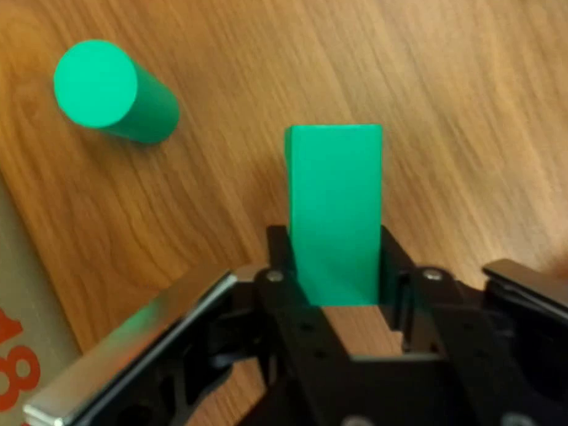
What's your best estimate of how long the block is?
Around 6.2 cm
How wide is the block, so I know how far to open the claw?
Around 3.1 cm
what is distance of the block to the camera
Around 15.5 cm
